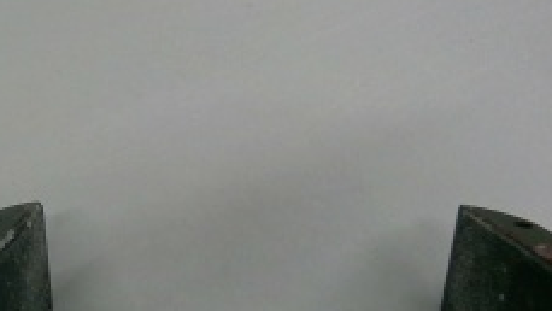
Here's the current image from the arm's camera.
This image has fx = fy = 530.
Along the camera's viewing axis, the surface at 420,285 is 11.5 cm out.
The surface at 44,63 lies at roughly 13.4 cm from the camera.
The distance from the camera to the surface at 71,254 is 10.8 cm.
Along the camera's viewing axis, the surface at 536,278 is 7.7 cm out.
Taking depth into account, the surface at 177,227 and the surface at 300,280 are 2.9 cm apart.
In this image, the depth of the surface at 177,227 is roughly 11.4 cm.
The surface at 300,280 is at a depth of 11.2 cm.
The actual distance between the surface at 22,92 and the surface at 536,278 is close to 11.8 cm.
